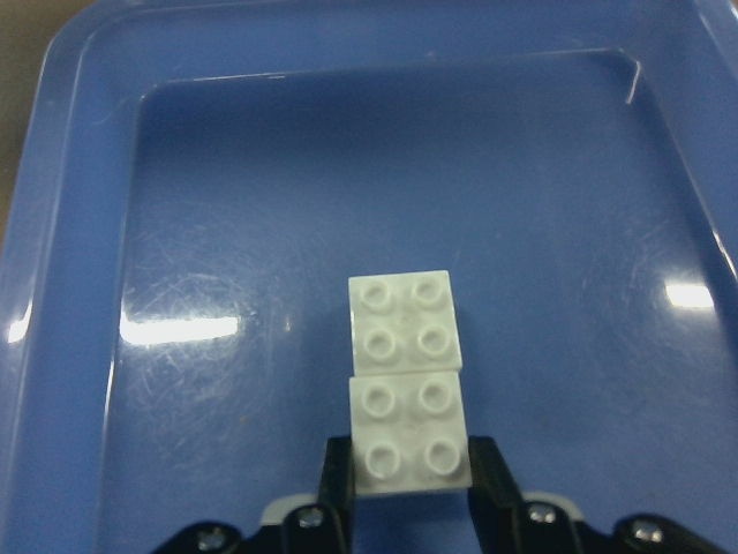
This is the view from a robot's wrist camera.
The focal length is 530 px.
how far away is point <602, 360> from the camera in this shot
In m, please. Around 0.176 m.
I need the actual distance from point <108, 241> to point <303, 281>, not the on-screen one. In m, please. Around 0.072 m.
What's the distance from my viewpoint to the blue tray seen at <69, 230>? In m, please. Around 0.176 m.
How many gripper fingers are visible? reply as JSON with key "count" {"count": 2}
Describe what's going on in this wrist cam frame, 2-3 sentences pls The camera looks down into a scuffed blue plastic tray with light reflecting off its surface. Near the bottom, two black gripper fingers are on either side of a white toy brick section with round studs. Another white studded section sits directly beyond it, lined up end to end.
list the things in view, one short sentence White studded toy bricks, a blue plastic tray and a black two-finger gripper are in view.
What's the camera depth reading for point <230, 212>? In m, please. Around 0.202 m.
